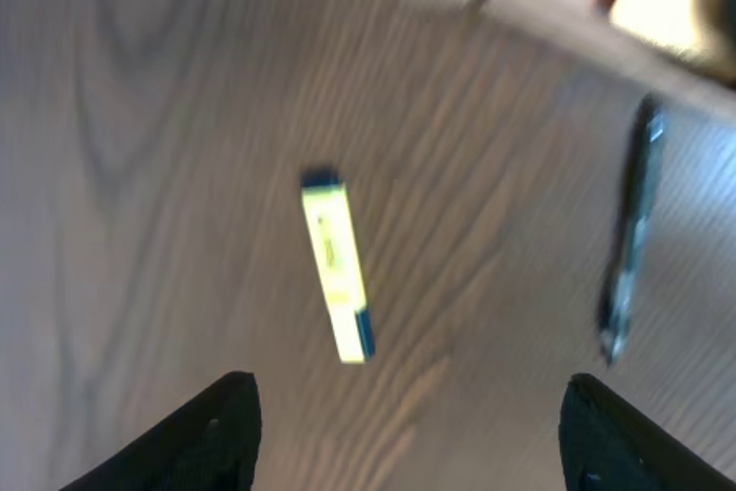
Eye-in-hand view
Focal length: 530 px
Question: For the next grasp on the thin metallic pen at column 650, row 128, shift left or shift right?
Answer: right

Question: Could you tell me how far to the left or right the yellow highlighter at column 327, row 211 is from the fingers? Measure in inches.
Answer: 1.7 in left to line up with the yellow highlighter at column 327, row 211.

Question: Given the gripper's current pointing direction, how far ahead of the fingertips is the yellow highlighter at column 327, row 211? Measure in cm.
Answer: Roughly 19.7 cm ahead of the tips.

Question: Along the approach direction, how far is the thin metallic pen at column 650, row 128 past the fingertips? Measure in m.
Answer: Approx. 0.174 m.

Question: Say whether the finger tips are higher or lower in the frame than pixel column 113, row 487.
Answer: In the frame, the finger tips appear higher than pixel column 113, row 487.

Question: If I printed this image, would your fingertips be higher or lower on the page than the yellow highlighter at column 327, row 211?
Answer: In the image, the fingertips appear lower than the yellow highlighter at column 327, row 211.

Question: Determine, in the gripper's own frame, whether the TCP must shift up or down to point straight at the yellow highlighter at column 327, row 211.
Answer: To aim directly at the yellow highlighter at column 327, row 211, the end effector must shift, in its own frame, down.

